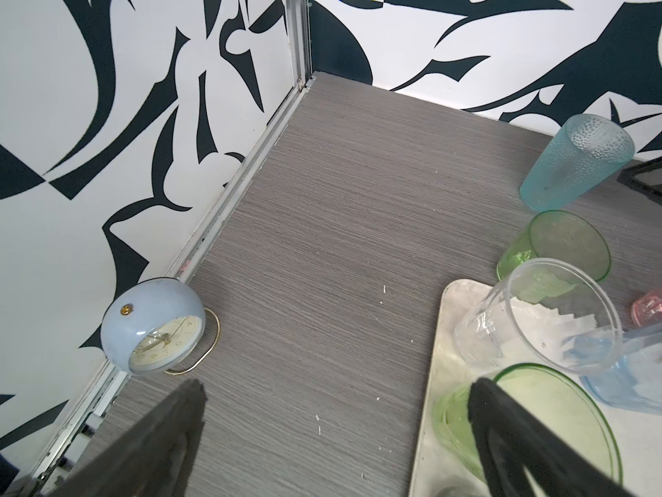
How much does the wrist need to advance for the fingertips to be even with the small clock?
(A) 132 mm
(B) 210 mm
(A)

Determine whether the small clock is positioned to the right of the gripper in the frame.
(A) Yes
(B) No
(B)

